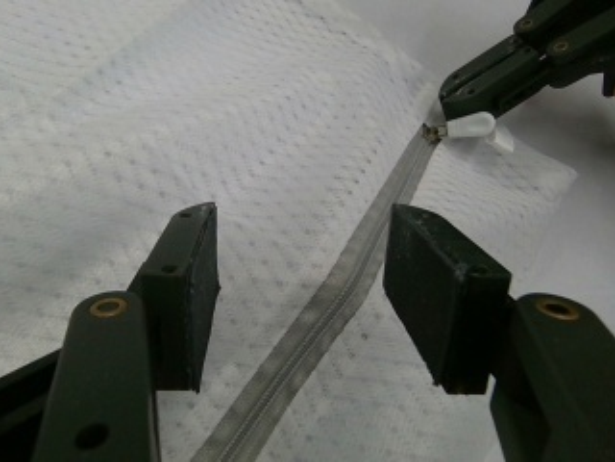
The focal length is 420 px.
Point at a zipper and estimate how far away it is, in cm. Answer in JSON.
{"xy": [335, 299], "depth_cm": 14.8}
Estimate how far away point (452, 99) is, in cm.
18.9
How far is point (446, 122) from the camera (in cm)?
20.0
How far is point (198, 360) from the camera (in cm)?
8.5
